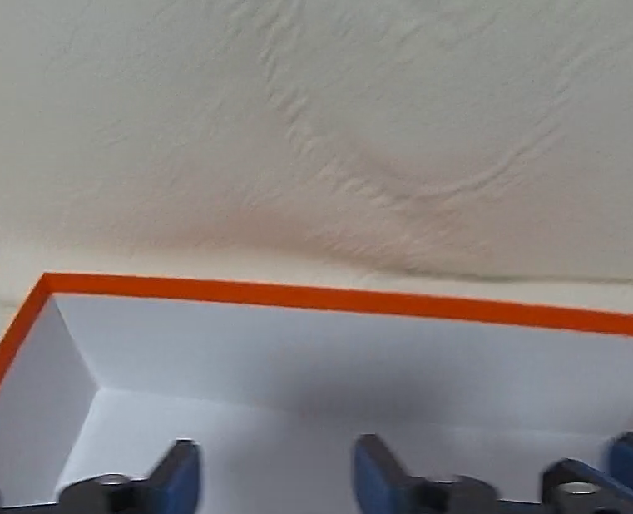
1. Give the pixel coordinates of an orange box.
364,297
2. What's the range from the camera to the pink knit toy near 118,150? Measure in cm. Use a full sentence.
I don't see any pink knit toy in this image.
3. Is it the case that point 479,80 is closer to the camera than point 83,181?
yes
